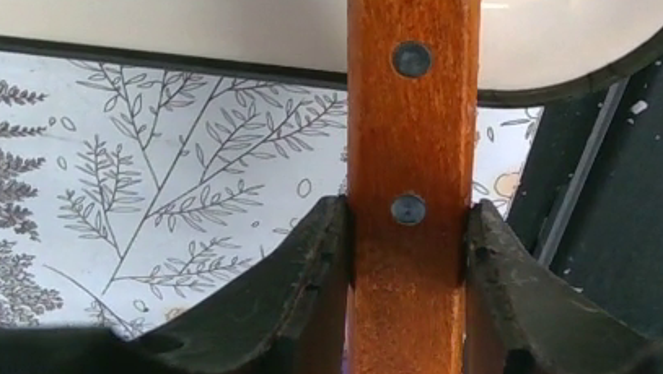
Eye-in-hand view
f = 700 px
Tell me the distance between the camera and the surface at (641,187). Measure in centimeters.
approximately 19.5 cm
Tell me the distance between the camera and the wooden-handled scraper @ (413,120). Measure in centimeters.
approximately 12.3 cm
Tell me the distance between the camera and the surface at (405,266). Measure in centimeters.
approximately 13.8 cm
